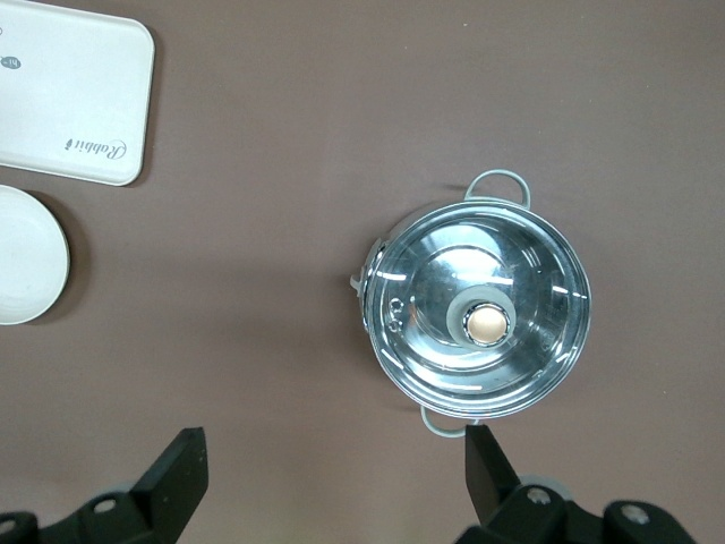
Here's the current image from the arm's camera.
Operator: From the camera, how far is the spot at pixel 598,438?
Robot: 24.2 in
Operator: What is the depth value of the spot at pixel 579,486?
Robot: 24.6 in
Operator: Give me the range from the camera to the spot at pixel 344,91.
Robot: 22.8 in
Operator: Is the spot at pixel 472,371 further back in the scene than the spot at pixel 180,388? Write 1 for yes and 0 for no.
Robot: 0
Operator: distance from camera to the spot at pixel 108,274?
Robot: 24.8 in
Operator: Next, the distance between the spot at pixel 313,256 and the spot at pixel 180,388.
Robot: 11.0 in
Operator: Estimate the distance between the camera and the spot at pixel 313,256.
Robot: 24.0 in
